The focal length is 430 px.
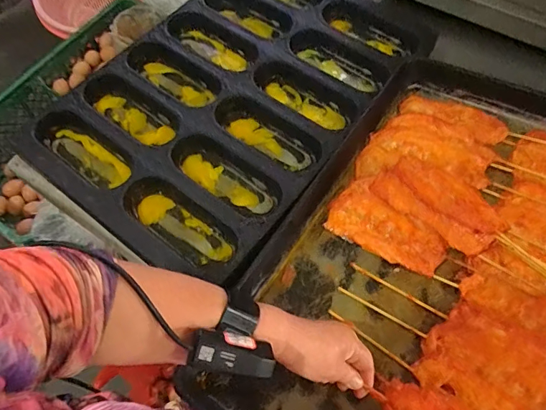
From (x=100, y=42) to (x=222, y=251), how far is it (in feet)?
2.60

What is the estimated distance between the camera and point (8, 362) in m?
0.23

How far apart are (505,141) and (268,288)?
0.41 m

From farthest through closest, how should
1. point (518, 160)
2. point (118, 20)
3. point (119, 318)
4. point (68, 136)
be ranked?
1. point (118, 20)
2. point (68, 136)
3. point (518, 160)
4. point (119, 318)

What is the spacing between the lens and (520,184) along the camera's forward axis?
593mm

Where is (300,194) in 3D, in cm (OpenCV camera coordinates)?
(3.7, -1.4, 59.7)

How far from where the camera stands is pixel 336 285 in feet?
1.87

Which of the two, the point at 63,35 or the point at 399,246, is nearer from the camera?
the point at 399,246

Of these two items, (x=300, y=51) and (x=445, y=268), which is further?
(x=300, y=51)

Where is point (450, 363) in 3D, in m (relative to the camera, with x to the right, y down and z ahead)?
(0.202, 0.180, 0.490)

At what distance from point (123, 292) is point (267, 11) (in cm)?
63.7

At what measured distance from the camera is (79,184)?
61.9 centimetres

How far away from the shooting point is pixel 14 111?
1.00m

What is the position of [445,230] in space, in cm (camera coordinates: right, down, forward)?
(22.1, 3.3, 55.7)

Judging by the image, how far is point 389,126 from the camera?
2.220 feet

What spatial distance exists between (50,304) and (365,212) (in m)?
0.42

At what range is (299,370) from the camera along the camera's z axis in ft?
1.40

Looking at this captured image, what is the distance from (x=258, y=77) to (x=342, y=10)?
0.23m

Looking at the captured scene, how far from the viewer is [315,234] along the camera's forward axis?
61.2 cm

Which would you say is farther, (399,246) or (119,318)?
(399,246)

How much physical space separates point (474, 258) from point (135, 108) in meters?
0.56

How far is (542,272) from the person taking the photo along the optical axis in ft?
1.72

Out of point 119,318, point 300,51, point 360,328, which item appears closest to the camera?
point 119,318
